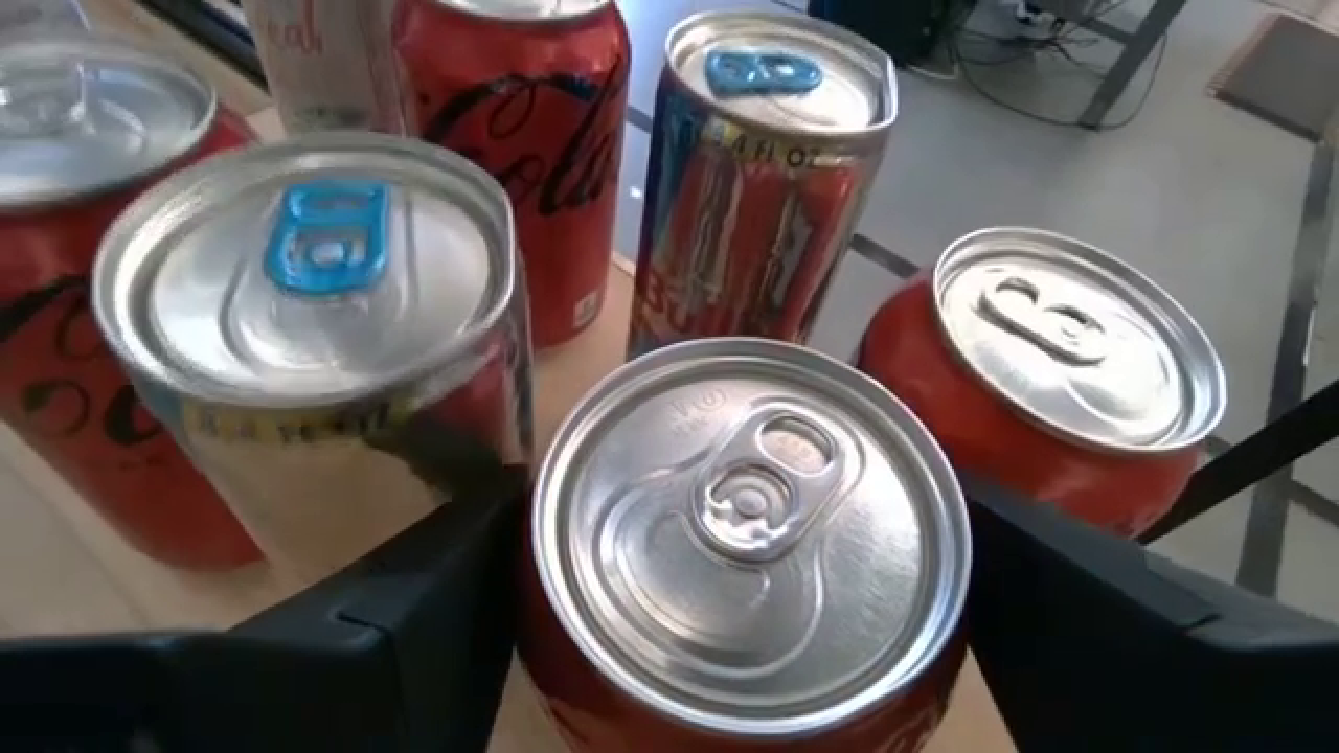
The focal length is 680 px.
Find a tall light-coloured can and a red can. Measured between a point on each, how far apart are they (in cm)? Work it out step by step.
Tall light-coloured can: pixel (308, 300), depth ≈ 8.6 cm
Red can: pixel (114, 116), depth ≈ 11.9 cm
Difference across the image ≈ 6.5 cm
Depth difference = 11.9 - 8.6 = 3.3 cm
Straight-line distance = sqrt(difference across the image^2 + depth difference^2) = sqrt(6.5^2 + 3.3^2) = 7.3 cm
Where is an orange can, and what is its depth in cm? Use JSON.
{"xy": [1038, 352], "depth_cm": 11.7}
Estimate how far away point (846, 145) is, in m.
0.130
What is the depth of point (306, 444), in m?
0.080
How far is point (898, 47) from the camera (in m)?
2.432
